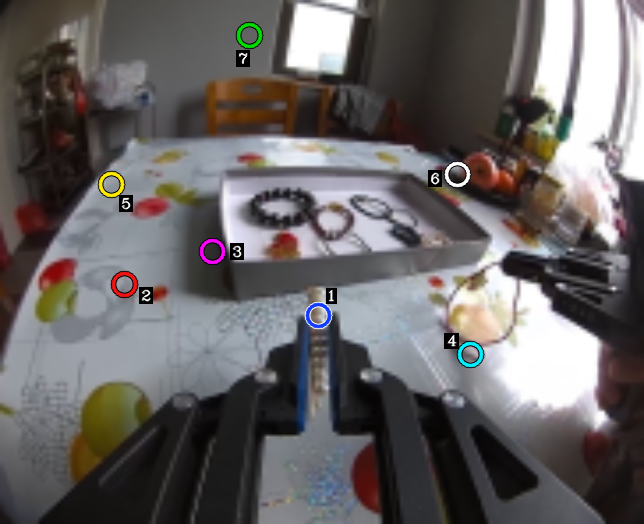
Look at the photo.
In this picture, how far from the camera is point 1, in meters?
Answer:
0.130 m
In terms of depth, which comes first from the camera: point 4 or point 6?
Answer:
point 4
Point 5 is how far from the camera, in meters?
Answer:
0.325 m
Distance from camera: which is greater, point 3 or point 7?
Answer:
point 7
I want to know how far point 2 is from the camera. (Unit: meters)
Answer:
0.188 m
